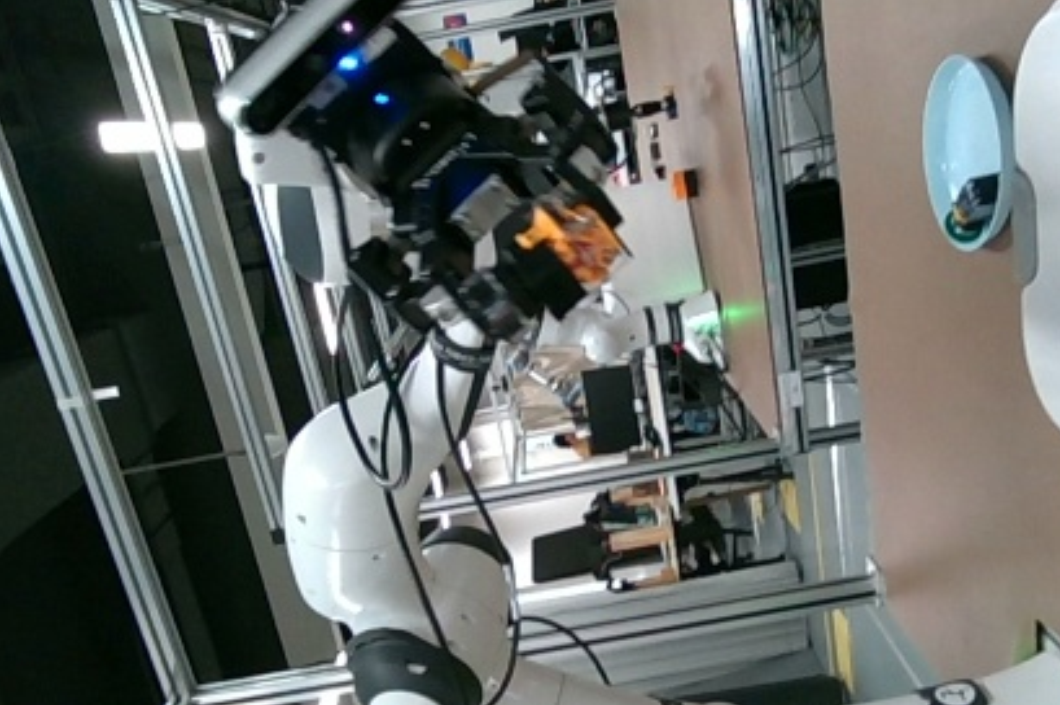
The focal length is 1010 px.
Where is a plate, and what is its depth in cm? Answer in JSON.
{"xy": [967, 110], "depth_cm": 96.8}
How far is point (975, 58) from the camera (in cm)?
94.1
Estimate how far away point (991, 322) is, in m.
1.016
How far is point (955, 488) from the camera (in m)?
1.205
